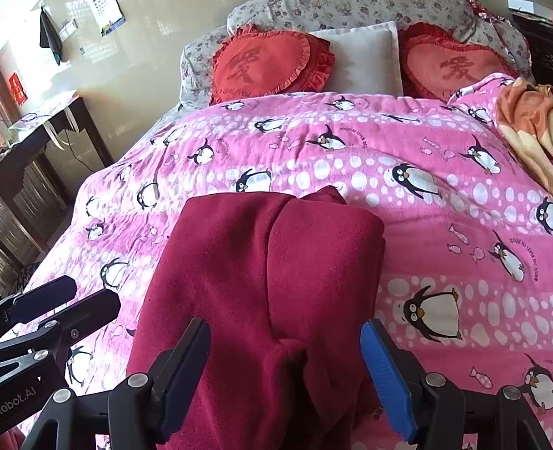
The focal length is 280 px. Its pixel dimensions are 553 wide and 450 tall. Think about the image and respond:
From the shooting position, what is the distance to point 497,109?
1.112 feet

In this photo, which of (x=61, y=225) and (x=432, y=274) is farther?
(x=61, y=225)

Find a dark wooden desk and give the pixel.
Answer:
(29, 147)

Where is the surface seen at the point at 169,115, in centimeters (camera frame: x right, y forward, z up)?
(-41.0, 97.1, 42.8)

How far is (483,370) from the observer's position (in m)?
0.152

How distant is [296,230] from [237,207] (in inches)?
2.54

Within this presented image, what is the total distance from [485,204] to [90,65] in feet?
6.285

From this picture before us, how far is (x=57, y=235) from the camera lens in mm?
1694

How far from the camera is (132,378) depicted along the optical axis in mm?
67

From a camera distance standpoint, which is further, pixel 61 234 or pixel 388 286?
pixel 61 234

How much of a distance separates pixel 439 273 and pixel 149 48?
1594 mm

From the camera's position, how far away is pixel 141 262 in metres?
0.336

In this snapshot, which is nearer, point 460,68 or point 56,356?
point 56,356

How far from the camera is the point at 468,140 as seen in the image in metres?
0.272

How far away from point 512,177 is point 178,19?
4.809 feet

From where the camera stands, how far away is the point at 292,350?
0.141 metres

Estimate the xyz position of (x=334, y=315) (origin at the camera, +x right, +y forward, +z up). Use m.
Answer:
(0.035, 0.158, -0.053)

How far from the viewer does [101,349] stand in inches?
9.87
